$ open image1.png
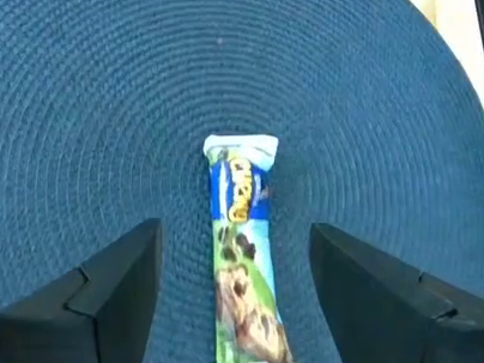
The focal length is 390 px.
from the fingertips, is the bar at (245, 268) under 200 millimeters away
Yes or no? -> yes
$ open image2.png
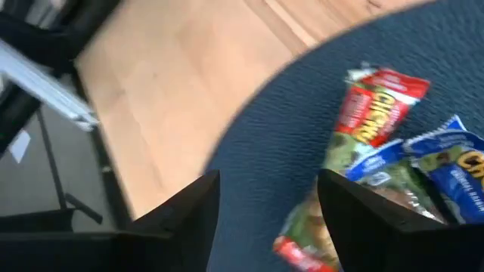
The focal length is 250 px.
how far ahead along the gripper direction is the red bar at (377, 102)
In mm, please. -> 46 millimeters
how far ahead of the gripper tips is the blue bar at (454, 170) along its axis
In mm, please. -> 13 millimeters
